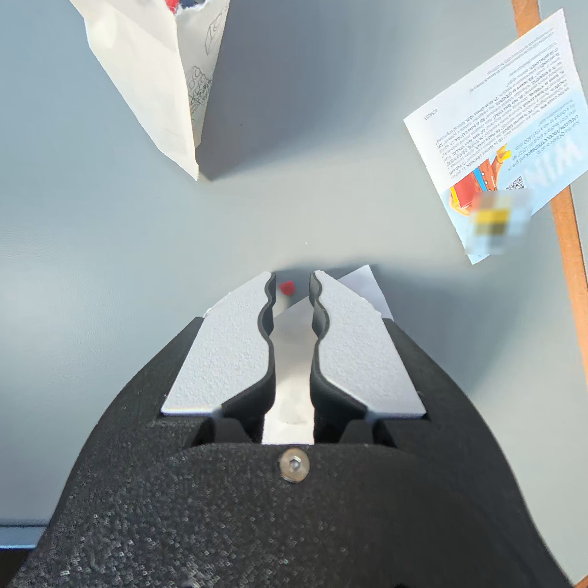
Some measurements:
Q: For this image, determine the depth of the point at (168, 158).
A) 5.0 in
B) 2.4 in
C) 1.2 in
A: A
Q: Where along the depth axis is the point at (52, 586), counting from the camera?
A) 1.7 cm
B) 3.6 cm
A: B
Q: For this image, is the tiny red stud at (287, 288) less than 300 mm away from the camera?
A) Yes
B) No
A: A
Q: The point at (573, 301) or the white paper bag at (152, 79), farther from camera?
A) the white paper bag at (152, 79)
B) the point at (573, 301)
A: B
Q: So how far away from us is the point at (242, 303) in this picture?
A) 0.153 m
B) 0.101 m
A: B
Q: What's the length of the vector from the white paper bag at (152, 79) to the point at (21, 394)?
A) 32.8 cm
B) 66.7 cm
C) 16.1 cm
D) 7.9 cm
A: C
